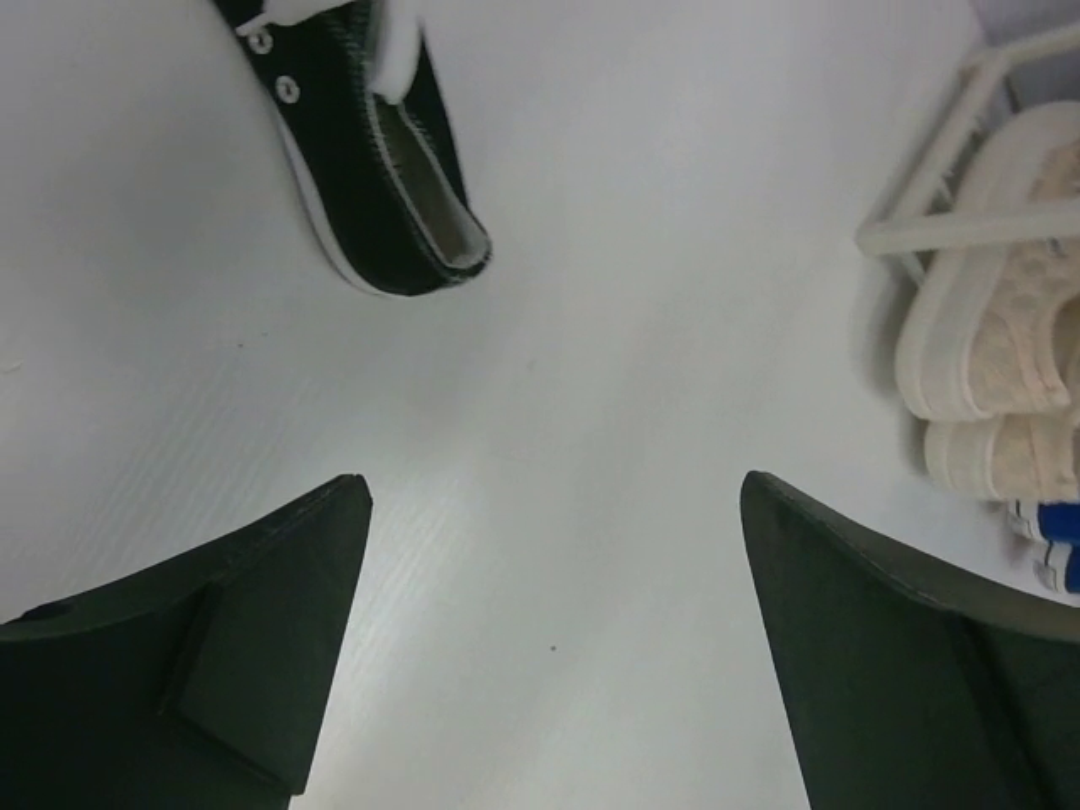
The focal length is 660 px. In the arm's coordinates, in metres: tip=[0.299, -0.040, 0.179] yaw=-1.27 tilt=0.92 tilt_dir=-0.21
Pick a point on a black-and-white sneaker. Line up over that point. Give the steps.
Black-and-white sneaker: pixel (377, 169)
Spot straight below the gripper: (353, 417)
Error right in the picture ~ -0.006 m (as if seen from straight overhead; perspective puts the point's pixel right of the landing spot)
Error up in the picture ~ 0.092 m
Picture right, in the arm's axes = (cos(yaw), sin(yaw)) = (cos(-1.27), sin(-1.27)) = (0.296, -0.955)
Picture up, in the arm's axes = (-sin(yaw), cos(yaw)) = (0.955, 0.296)
Move = error right * picture right + error up * picture up = -0.006 * (0.296, -0.955) + 0.092 * (0.955, 0.296) = (0.086, 0.033) m
Goal = tip + move = (0.299, -0.040) + (0.086, 0.033) = (0.385, -0.007) m
Distance to move = sqrt(0.086**2 + 0.033**2) = 0.092 m
Lined up to begin with (within 0.02 m)? 0.092 >= 0.02, so no
